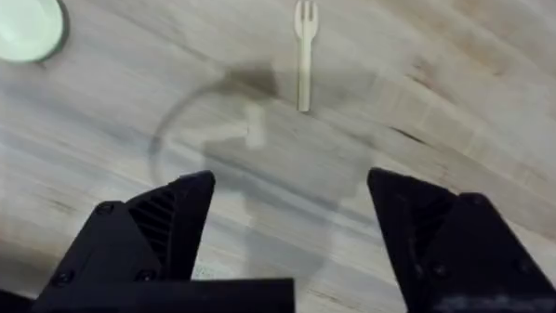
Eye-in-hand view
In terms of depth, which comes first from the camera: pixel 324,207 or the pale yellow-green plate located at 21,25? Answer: The pale yellow-green plate located at 21,25 is in front.
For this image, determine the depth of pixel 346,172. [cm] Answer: Looks like 40 centimetres.
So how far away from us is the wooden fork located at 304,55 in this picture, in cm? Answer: Estimated at 35 centimetres.
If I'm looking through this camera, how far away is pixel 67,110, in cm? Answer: Roughly 34 centimetres.
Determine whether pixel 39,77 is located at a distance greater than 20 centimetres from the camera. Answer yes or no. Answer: yes
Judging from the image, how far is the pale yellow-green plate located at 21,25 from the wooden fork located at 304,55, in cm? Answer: Estimated: 26 centimetres.
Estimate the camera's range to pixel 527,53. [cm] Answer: Estimated at 40 centimetres.
